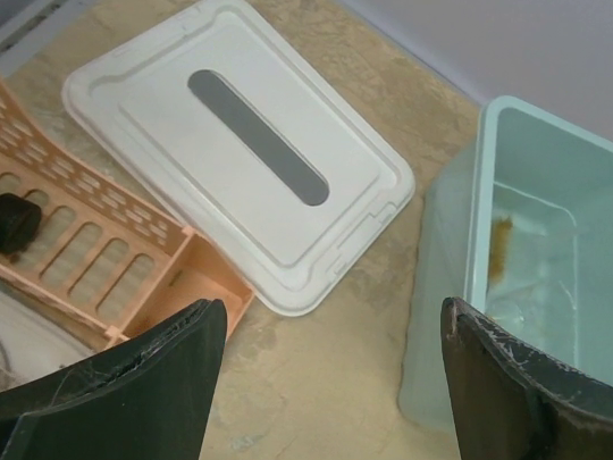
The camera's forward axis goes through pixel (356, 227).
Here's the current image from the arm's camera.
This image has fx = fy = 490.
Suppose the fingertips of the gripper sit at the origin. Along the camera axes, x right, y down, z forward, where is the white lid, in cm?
(-13.1, -13.7, 30.2)
